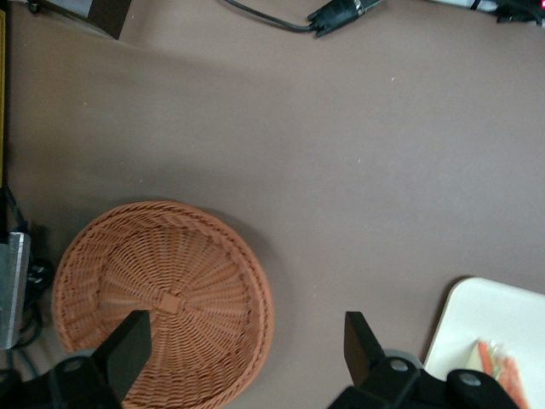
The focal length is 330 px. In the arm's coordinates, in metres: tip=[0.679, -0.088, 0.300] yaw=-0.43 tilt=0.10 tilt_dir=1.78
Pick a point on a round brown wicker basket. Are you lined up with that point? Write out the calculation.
Round brown wicker basket: at (165, 259)
Going straight down, the gripper lands at: (277, 228)
Error right in the image: about -0.154 m
Error up in the image: about -0.040 m
Image right, in the arm's axes = (cos(yaw), sin(yaw)) = (cos(-0.43), sin(-0.43)) = (0.909, -0.417)
Image up, in the arm's axes = (-sin(yaw), cos(yaw)) = (0.417, 0.909)
Move = error right * image right + error up * image up = -0.154 * (0.909, -0.417) + (-0.040) * (0.417, 0.909) = (-0.157, 0.028) m
Target = tip + move = (0.679, -0.088) + (-0.157, 0.028) = (0.522, -0.060) m
Distance to move = sqrt((-0.157)^2 + 0.028^2) = 0.159 m
Lined up (within 0.02 m)? 0.159 >= 0.02, so no
